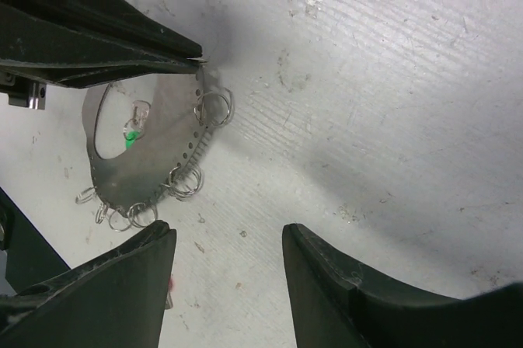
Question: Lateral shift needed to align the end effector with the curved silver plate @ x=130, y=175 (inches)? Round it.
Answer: About 3 inches left.

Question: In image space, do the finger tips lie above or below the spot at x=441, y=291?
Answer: In the shot, the finger tips are above the spot at x=441, y=291.

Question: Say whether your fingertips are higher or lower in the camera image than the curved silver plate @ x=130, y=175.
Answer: The fingertips are lower in the camera image.

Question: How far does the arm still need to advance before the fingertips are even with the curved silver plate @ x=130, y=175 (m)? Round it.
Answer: Around 0.11 metres to go.

